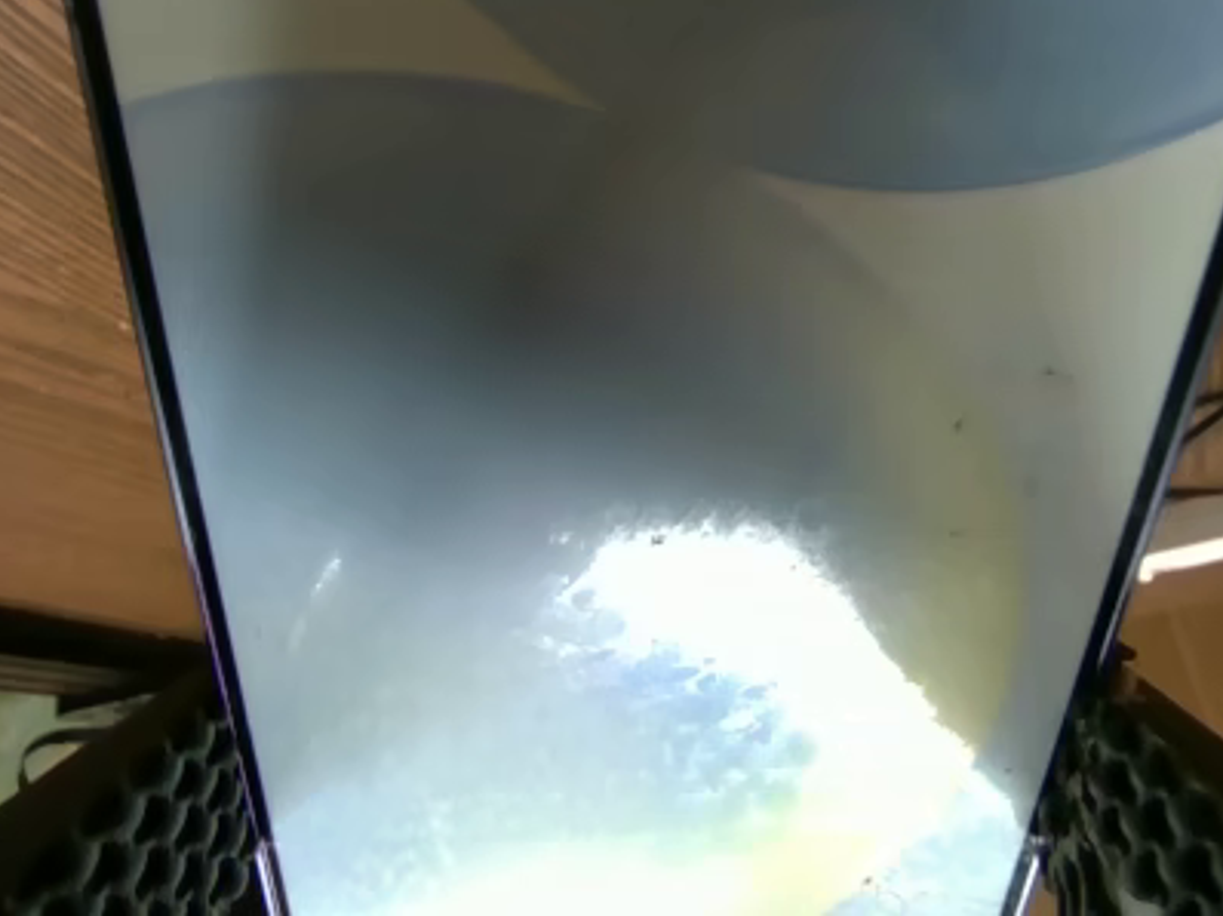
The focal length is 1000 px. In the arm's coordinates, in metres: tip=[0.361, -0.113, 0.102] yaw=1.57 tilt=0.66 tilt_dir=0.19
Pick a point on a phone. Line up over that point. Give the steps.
Phone: at (683, 142)
Where the gripper would land: (598, 718)
Offset right in the picture: about 0.011 m
Offset up in the picture: about 0.044 m
Picture right, in the arm's axes = (cos(yaw), sin(yaw)) = (cos(1.57), sin(1.57)) = (0.001, 1.000)
Picture up, in the arm's axes = (-sin(yaw), cos(yaw)) = (-1.000, 0.001)
Move = offset right * picture right + offset up * picture up = 0.011 * (0.001, 1.000) + 0.044 * (-1.000, 0.001) = (-0.044, 0.011) m
Goal = tip + move = (0.361, -0.113) + (-0.044, 0.011) = (0.317, -0.102) m
Length of the move = sqrt((-0.044)^2 + 0.011^2) = 0.045 m
Already lined up (within 0.02 m)? 0.045 >= 0.02, so no
